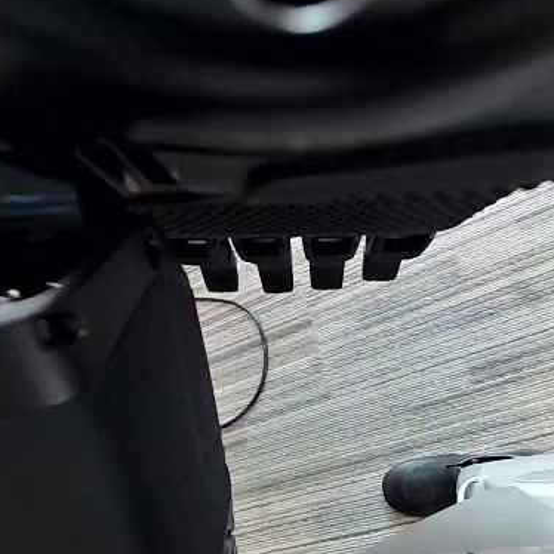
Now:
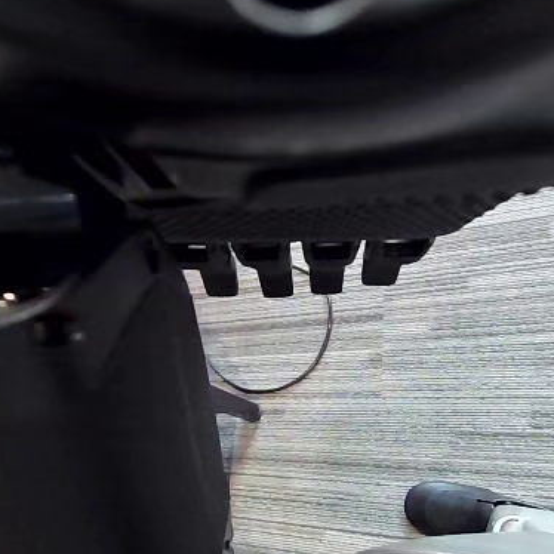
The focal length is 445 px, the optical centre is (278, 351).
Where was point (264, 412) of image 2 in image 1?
[227, 447]
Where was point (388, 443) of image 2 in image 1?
[352, 439]
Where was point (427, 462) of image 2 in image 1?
[392, 446]
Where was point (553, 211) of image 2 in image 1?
hidden
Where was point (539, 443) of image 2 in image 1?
[486, 395]
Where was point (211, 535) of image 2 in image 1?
on the gripper
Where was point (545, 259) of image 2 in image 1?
hidden
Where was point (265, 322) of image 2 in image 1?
hidden
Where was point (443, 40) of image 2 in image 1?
on the gripper
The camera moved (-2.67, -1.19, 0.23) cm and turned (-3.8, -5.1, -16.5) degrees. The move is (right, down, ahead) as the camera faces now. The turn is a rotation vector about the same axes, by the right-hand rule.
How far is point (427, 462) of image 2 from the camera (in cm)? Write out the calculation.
In image 1: (392, 446)
Lens distortion: small
Corrected for the turn = (392, 446) rotated by (3.8, 5.1, 16.5) degrees = (405, 452)
Parallax in x = 405 - 427 = -22 px
Pixels from centre = 405 - 278 = 127 px
Depth = (focal length * move right - pixels from centre * move ahead) / parallax = (445 * (-2.67) - 127 * 0.23) / (-22) = (-1188.15 - 29.21) / (-22) = -1217.36 / (-22) = 55.3 cm
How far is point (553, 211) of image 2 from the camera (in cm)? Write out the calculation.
In image 1: hidden, so can't triangulate
Depth ~ 57.8 cm
